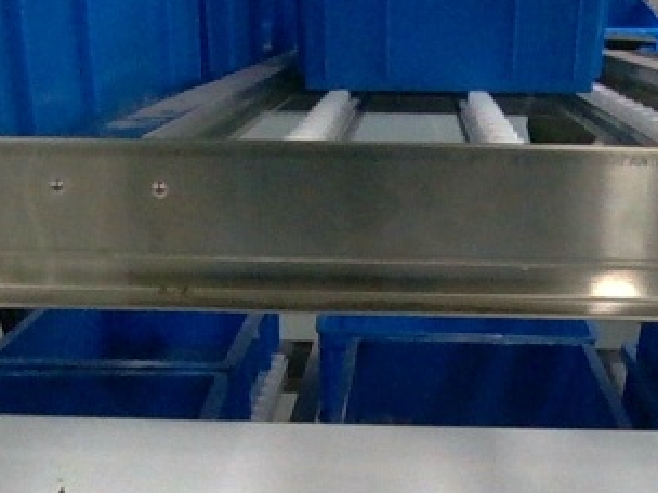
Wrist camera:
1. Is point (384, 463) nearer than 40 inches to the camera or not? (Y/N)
Y
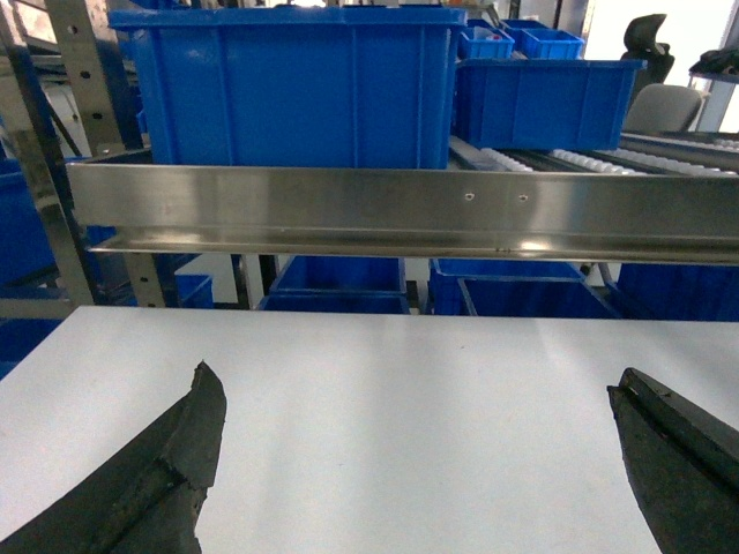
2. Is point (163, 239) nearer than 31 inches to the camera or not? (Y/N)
Y
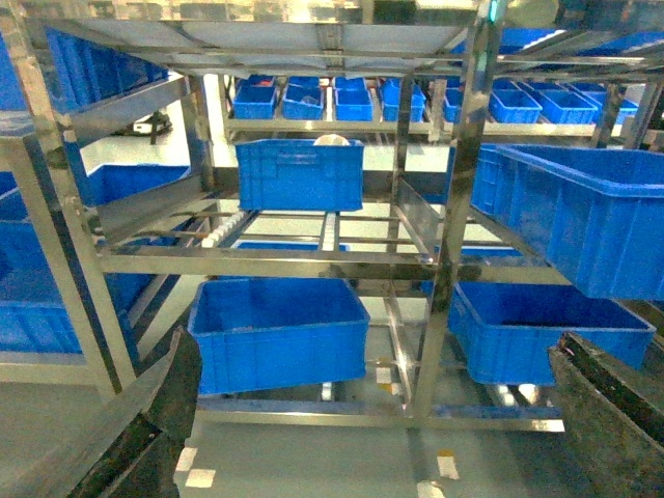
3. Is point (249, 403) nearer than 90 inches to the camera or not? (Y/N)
Y
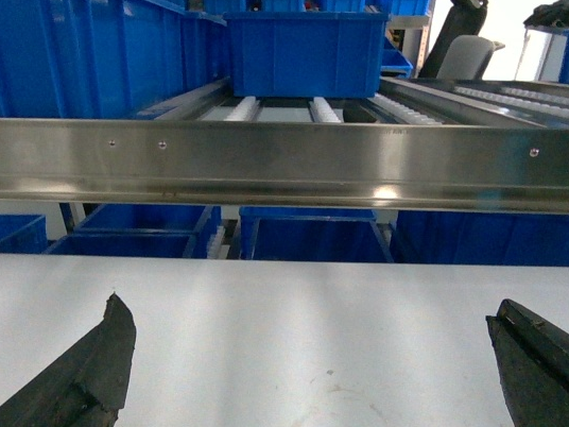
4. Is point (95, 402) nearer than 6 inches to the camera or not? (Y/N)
Y
